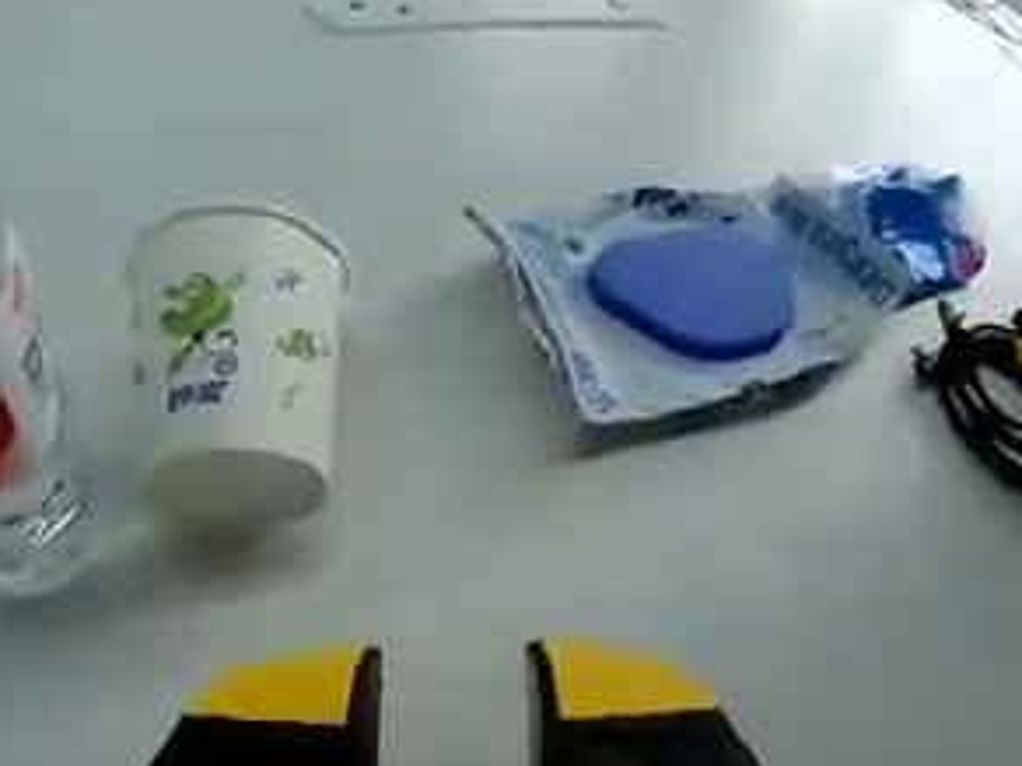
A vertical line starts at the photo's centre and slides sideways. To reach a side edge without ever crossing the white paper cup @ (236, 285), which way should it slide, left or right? right
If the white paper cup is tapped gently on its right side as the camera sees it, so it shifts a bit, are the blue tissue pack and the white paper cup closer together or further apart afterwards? further apart
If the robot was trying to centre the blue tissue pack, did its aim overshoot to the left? yes
